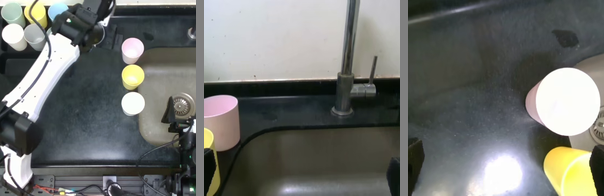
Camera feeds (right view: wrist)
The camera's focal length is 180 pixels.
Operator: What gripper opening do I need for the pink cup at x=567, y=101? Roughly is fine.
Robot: 3 inches
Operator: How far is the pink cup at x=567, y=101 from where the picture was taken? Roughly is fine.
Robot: 8 inches
